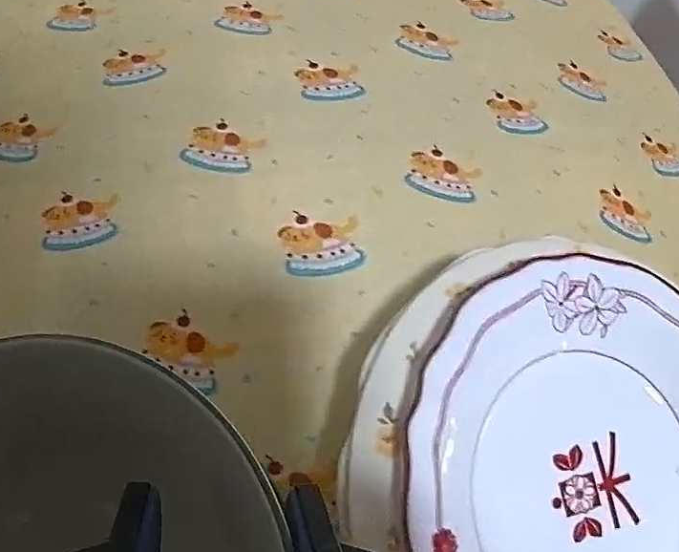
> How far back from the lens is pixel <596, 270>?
~0.227 metres
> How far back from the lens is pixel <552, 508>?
~0.201 metres
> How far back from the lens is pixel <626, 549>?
~0.196 metres
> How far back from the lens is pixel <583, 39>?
~0.409 metres
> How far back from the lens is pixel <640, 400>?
~0.228 metres
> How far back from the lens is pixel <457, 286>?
~0.224 metres
